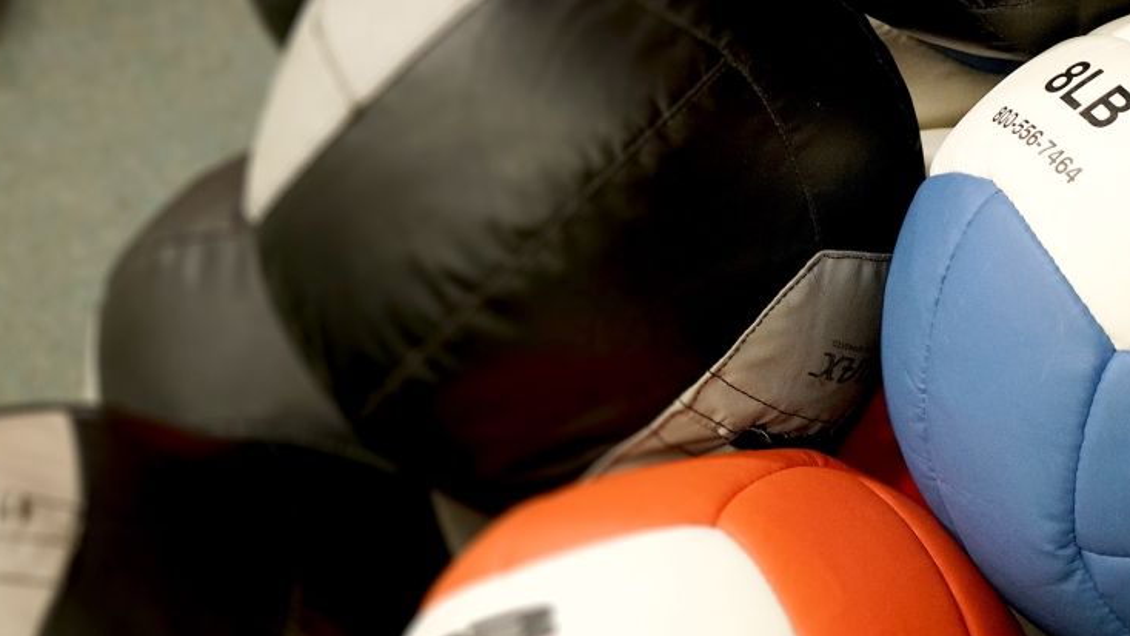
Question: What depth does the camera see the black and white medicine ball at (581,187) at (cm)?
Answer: 62.9 cm

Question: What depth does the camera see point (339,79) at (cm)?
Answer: 66.6 cm

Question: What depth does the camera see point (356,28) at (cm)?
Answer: 67.2 cm

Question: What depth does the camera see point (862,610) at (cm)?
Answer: 61.6 cm

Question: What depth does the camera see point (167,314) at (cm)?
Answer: 77.1 cm

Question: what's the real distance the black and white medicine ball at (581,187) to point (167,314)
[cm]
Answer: 23.6 cm

